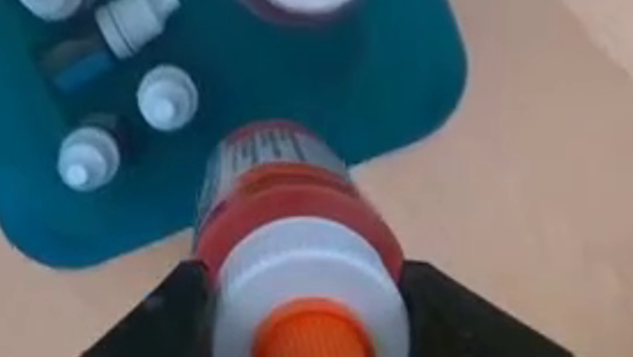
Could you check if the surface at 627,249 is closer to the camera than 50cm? yes
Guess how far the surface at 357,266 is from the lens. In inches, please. About 3.7in.
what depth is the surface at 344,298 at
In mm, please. 95mm.
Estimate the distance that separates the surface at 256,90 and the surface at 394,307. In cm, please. The distance is about 16.2cm.
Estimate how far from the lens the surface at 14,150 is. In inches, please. Looks like 7.7in.
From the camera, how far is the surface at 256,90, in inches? The camera is 9.8in from the surface at 256,90.
